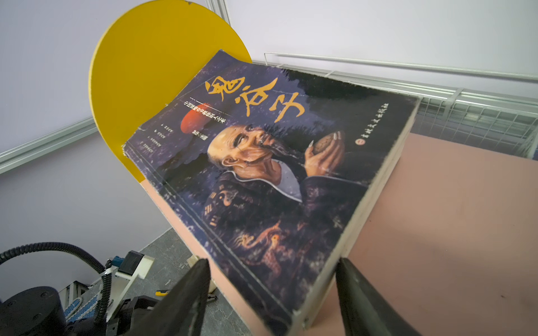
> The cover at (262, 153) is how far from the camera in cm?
12.0
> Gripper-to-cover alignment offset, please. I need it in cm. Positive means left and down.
+0.4, -3.8
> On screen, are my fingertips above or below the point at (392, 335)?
above
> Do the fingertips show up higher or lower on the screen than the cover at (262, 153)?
lower
